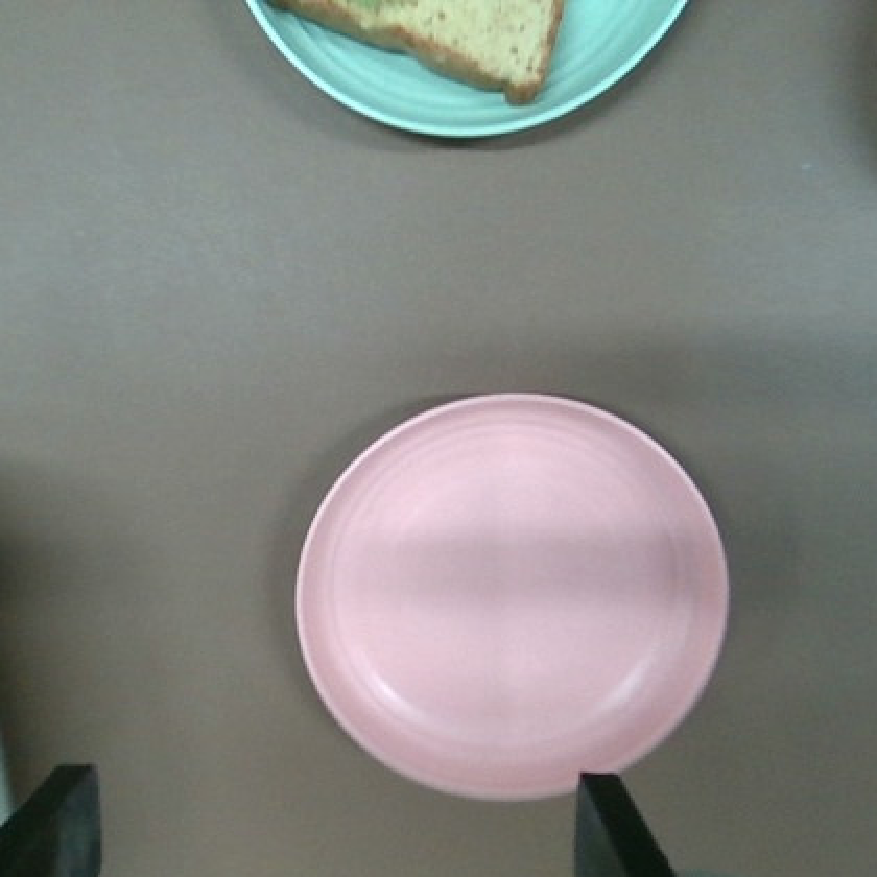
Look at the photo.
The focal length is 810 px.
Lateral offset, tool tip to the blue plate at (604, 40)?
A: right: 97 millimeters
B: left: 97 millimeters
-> A
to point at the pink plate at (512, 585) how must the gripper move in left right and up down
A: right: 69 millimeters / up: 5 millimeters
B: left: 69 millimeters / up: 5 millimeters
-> A
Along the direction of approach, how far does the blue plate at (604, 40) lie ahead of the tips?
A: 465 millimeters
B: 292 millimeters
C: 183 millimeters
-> C
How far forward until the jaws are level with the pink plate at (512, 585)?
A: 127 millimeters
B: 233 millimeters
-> B
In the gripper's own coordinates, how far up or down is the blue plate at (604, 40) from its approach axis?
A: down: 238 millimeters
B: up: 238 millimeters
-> B
